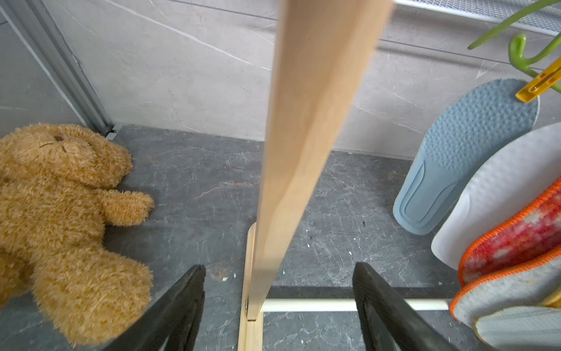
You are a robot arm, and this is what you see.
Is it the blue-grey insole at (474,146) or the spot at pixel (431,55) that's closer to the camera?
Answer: blue-grey insole at (474,146)
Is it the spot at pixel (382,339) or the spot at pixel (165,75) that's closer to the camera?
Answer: spot at pixel (382,339)
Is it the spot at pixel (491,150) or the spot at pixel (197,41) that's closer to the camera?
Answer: spot at pixel (491,150)
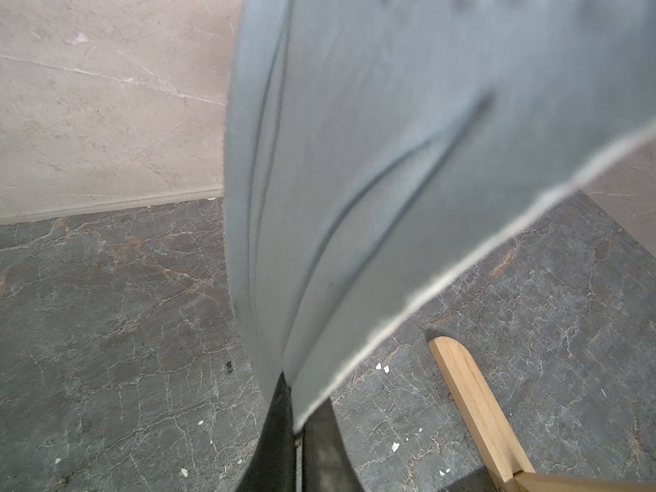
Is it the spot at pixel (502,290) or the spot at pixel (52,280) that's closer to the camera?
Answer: spot at pixel (52,280)
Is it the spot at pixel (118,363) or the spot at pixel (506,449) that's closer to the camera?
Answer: spot at pixel (118,363)
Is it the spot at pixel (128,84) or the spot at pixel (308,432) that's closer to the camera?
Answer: spot at pixel (308,432)
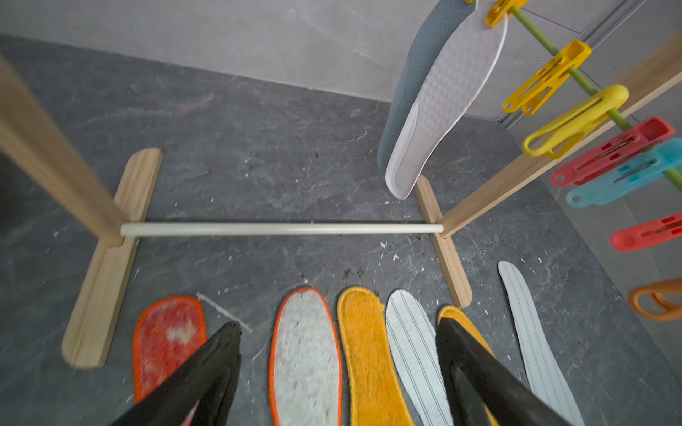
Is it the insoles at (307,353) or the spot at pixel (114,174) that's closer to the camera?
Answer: insoles at (307,353)
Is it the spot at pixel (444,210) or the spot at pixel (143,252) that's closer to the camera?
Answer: spot at pixel (143,252)
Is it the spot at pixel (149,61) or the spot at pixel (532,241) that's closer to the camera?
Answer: spot at pixel (149,61)
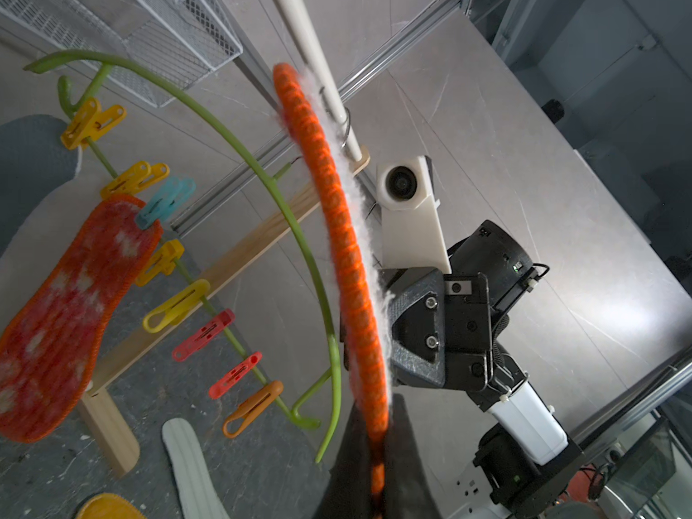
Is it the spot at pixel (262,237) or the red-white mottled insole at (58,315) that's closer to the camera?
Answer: red-white mottled insole at (58,315)
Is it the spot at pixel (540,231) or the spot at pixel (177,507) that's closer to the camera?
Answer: spot at pixel (177,507)
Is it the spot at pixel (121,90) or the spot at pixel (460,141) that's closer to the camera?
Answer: spot at pixel (121,90)
